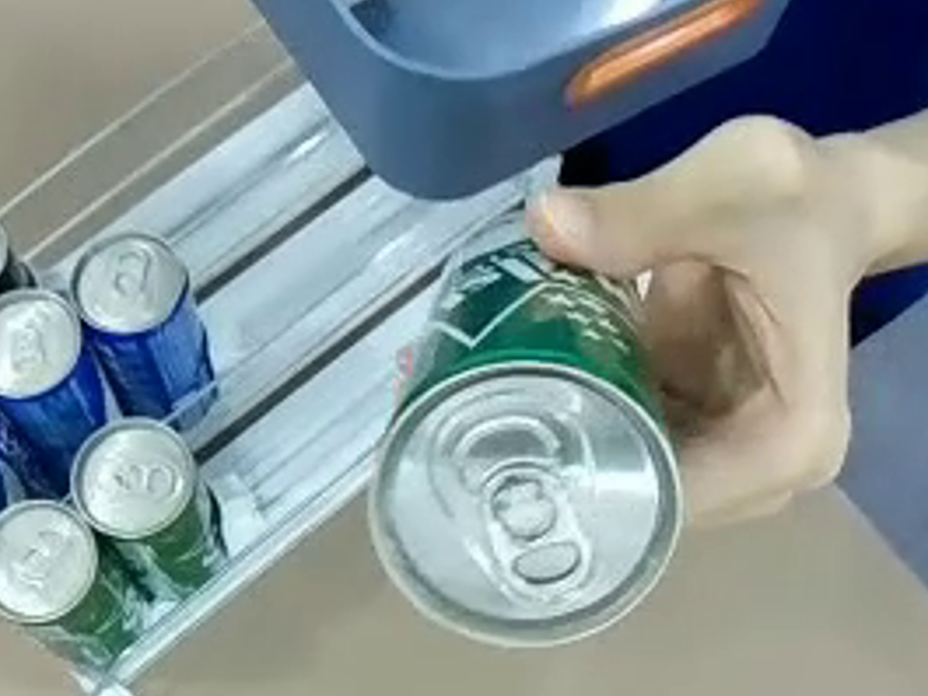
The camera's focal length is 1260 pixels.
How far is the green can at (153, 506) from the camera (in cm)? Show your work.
Real span ≈ 4.8 cm
Edges: (114, 544), (198, 465)
Span in pixels = √((198 - 114)² + (544 - 465)²) = 115 px
Distance = focal length × real span / span in pixels = 1260 × 4.8 / 115 = 52.6 cm
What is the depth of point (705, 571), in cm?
64.1
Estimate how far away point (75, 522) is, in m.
0.508
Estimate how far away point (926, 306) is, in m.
1.665
